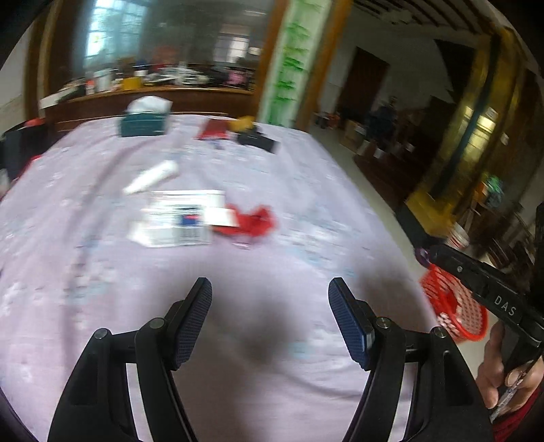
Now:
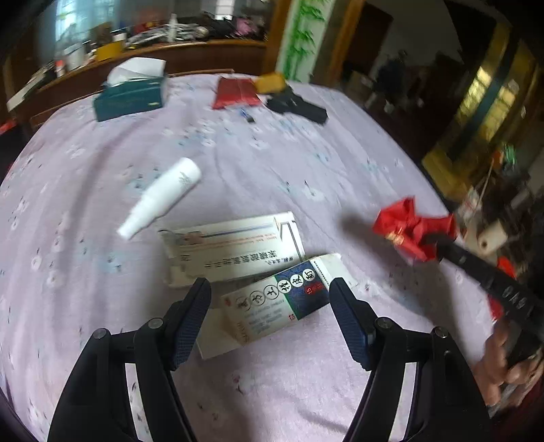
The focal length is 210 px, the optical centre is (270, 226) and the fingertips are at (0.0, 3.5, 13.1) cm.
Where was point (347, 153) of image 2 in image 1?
[283, 169]
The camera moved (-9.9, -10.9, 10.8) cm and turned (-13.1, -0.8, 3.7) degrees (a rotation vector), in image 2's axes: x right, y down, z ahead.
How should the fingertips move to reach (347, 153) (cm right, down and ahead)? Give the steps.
In image 1: (283, 169)
Lens distortion: too large to triangulate
Estimated depth ≈ 30.1 cm
Right of the camera ≈ 12.2 cm
Down from the camera ≈ -11.5 cm
Offset = (right, down, depth) - fingertips = (12.2, -11.5, 30.1) - (0.0, 3.5, 13.1) = (12.2, -15.0, 17.0) cm
Is that point where the fingertips would close? no
